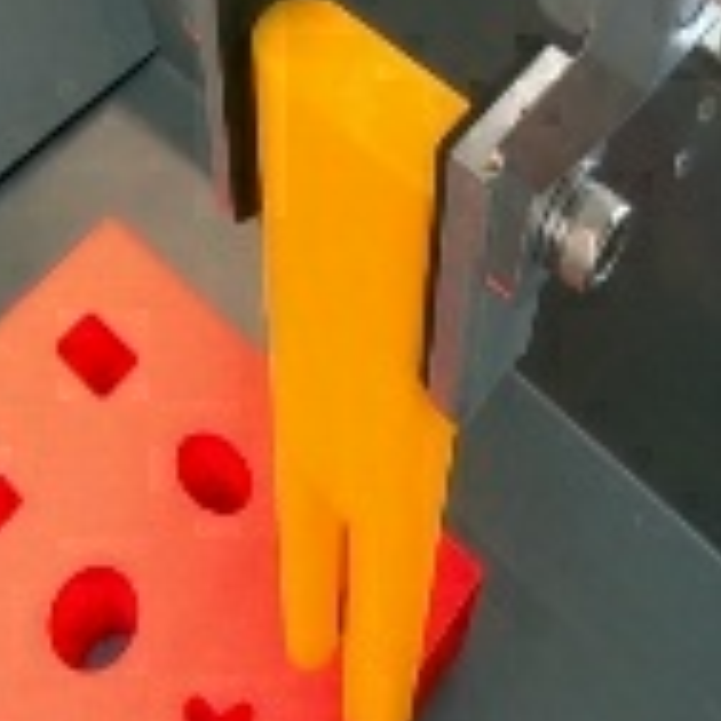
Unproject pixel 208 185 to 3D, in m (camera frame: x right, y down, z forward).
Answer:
(-0.089, -0.076, 0.523)

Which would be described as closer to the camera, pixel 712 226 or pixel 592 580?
pixel 712 226

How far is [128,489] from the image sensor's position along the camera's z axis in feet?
1.212

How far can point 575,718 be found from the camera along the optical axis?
38.4cm

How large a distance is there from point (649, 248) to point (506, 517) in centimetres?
11.3

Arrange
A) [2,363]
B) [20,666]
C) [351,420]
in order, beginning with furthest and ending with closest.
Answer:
[2,363], [20,666], [351,420]

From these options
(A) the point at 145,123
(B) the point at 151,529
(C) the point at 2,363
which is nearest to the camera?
(B) the point at 151,529

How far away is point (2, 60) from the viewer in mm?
519

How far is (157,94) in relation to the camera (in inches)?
21.95

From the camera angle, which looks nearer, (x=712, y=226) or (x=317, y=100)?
(x=317, y=100)

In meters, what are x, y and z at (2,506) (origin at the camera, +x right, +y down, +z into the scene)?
(-0.154, 0.047, 0.375)

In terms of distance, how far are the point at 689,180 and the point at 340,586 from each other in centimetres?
24.1

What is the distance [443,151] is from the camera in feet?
0.369

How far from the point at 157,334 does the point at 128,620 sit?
0.099 metres

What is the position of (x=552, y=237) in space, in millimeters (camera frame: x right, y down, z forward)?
(22, -11, 108)

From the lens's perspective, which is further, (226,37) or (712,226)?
(712,226)

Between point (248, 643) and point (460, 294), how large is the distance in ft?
0.807

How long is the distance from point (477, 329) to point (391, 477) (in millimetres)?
39

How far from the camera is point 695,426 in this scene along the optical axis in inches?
16.33

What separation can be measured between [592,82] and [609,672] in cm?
32.5

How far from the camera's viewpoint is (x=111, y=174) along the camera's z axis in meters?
0.523

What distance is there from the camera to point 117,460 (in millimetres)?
376

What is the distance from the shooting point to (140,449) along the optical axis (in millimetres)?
380
